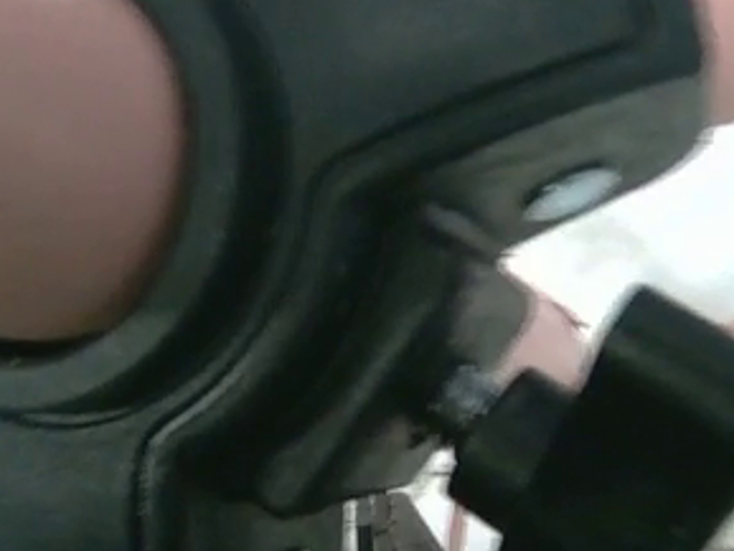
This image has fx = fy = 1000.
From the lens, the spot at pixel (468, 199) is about 71 mm away.
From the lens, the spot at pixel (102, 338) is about 66 mm away.
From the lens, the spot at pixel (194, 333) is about 65 mm away.
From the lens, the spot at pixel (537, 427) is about 82 mm away.
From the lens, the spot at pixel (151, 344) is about 64 mm away.
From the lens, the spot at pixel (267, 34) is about 66 mm away.
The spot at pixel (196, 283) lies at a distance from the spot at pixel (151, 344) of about 5 mm.
